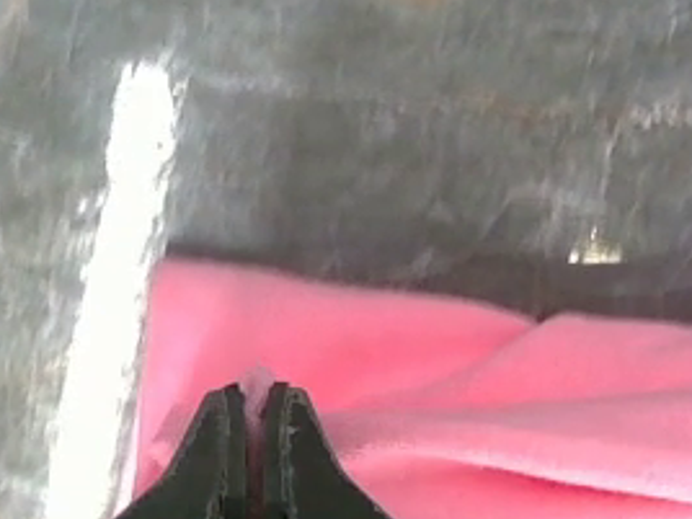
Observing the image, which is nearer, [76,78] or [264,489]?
[264,489]

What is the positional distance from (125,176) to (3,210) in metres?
0.025

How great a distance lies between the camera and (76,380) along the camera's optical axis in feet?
0.662

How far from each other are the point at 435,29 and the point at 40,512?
127 mm

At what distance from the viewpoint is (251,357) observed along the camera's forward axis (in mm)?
188

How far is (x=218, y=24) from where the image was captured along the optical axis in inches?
7.33

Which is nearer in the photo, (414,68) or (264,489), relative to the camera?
(264,489)

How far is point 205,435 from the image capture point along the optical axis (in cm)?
12.0

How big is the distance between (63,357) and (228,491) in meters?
0.108

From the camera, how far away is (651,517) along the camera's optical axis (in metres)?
0.203

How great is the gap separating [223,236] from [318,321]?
0.025m

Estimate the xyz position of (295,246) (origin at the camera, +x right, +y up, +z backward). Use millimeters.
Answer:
(-10, 2, -196)

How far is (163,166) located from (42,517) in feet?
0.262

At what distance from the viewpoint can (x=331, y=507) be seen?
9.7 cm

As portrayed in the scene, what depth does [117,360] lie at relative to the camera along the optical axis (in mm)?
201

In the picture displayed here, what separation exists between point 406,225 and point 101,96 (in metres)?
0.063

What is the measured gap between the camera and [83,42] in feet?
0.610

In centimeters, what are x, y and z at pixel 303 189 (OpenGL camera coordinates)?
(-0.8, 1.3, -19.4)

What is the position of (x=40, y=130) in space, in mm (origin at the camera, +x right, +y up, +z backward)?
(-58, 25, -189)

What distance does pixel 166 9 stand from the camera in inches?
7.29
